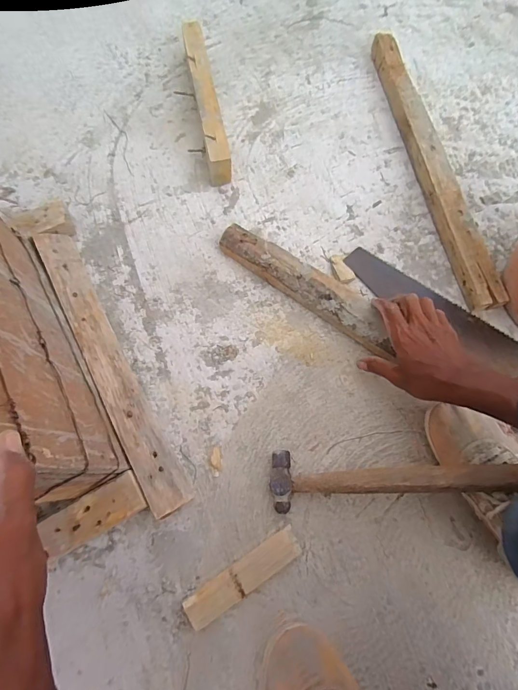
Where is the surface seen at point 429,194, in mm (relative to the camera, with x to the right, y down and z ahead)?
(293, -257, 646)

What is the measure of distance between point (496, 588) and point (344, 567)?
196 mm

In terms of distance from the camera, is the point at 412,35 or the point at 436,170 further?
the point at 412,35

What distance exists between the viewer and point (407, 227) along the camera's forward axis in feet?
2.138

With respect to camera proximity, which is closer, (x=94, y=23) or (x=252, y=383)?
(x=252, y=383)

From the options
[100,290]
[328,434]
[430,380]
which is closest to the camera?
[430,380]

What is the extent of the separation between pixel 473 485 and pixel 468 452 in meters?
0.058

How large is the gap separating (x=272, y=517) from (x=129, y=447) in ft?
0.699

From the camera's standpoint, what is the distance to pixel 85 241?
63.4 cm

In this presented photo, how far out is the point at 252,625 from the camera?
1.531ft

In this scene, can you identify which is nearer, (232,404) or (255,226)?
(232,404)

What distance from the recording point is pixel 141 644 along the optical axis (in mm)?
459

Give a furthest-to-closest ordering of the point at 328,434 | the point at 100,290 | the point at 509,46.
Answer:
1. the point at 509,46
2. the point at 100,290
3. the point at 328,434

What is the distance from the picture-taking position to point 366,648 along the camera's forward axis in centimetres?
46.2

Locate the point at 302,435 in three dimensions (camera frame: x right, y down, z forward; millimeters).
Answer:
(63, 130, 541)

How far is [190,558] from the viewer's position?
0.489 metres

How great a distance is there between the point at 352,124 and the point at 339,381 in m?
0.503

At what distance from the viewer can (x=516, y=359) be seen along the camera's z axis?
1.867 ft

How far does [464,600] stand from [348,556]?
15.2 centimetres

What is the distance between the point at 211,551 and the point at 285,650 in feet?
0.448

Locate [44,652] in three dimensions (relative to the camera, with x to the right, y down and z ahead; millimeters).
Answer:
(-137, 197, 242)

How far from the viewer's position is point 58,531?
46.2 cm

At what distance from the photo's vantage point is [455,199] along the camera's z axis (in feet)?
2.052
